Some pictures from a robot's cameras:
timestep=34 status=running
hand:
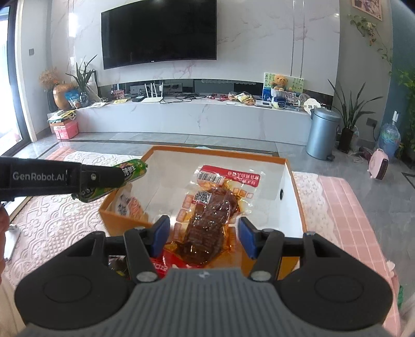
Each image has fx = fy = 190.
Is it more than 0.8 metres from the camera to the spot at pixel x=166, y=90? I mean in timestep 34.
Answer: yes
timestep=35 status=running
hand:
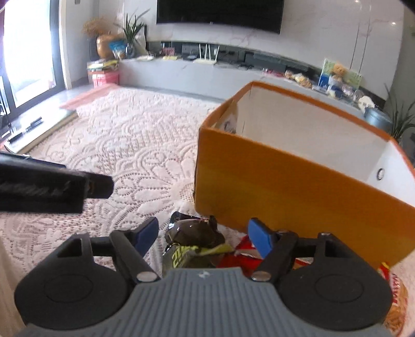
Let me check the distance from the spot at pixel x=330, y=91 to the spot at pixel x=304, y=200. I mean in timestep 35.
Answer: 1.65 metres
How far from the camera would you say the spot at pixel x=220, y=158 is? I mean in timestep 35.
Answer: 0.17 metres
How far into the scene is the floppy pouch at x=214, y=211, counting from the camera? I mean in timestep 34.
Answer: 0.14 metres
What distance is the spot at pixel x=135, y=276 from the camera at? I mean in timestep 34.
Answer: 0.06 metres
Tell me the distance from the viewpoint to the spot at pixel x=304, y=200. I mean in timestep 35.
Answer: 0.15 metres
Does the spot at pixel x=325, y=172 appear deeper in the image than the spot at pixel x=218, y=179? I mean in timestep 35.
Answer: no
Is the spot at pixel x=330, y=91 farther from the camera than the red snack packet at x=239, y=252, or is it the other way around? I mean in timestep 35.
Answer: the spot at pixel x=330, y=91
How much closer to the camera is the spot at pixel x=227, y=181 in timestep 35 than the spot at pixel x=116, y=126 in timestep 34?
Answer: 1.68 metres
